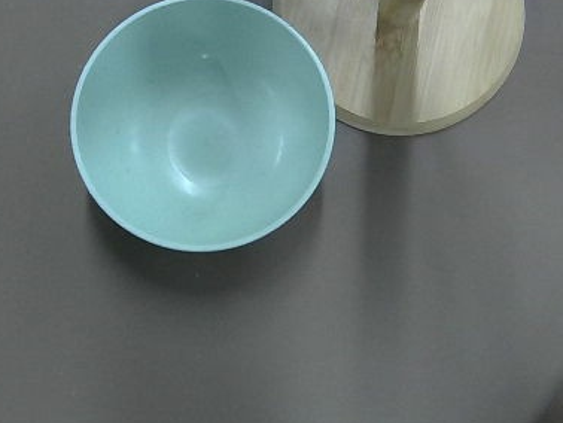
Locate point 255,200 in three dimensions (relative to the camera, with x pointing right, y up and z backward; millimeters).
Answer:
(-14, 6, -377)

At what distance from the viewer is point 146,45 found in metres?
0.366

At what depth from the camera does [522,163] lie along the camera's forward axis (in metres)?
0.398

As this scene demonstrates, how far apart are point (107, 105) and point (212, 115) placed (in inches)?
2.37

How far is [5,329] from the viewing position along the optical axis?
394 millimetres

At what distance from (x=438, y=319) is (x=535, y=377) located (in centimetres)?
6.1

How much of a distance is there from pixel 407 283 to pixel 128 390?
16.6 centimetres

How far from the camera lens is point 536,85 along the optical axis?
0.402 m

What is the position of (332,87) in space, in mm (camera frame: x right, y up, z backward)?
(30, 72, -396)

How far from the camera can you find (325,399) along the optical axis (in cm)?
38.7

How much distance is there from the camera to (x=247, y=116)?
0.392 m

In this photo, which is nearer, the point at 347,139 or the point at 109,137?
the point at 109,137

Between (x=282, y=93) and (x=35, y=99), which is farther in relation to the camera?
(x=35, y=99)

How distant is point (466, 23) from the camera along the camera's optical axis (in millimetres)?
395

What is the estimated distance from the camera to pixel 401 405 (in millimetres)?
386

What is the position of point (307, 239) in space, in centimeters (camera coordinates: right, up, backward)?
(1.5, -1.6, -39.6)

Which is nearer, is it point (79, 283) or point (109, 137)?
point (109, 137)

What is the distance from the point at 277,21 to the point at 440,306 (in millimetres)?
181

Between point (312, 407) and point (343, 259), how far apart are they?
0.271 ft

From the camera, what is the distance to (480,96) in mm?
393

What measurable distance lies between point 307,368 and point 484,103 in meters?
0.183
